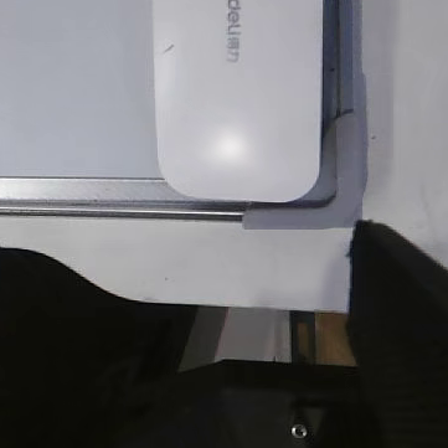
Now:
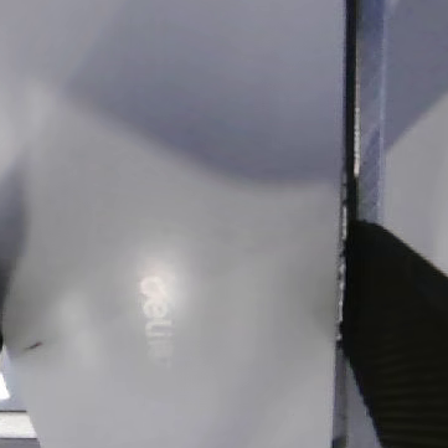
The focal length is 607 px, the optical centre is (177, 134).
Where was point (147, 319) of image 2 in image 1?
[229, 30]
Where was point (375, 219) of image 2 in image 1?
[354, 39]
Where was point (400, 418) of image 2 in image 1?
on the gripper
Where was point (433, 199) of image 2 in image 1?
[388, 34]
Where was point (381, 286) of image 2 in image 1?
on the gripper
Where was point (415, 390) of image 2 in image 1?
on the gripper
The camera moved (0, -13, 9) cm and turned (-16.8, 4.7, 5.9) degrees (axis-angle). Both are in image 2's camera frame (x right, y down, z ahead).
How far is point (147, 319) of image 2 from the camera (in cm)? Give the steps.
Same point in image 1: (229, 30)
Lens distortion: small
Corrected for the turn = (229, 30) rotated by (16.8, -4.7, -5.9) degrees = (160, -171)
Parallax in y = -171 - 319 = -490 px
Pixels from centre = -171 - 134 = -305 px
Depth = (focal length × move down - pixels from centre × move ahead) / parallax = (607 × (-13) - (-305) × 9) / (-490) = (-7891 - (-2745)) / (-490) = -5146 / (-490) = 10.5 cm
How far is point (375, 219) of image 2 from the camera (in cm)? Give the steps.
Same point in image 1: (354, 39)
Lens distortion: small
Corrected for the turn = (354, 39) rotated by (16.8, -4.7, -5.9) degrees = (294, -171)
Parallax in y = -171 - 219 = -390 px
Pixels from centre = -171 - 134 = -305 px
Depth = (focal length × move down - pixels from centre × move ahead) / parallax = (607 × (-13) - (-305) × 9) / (-390) = (-7891 - (-2745)) / (-390) = -5146 / (-390) = 13.2 cm
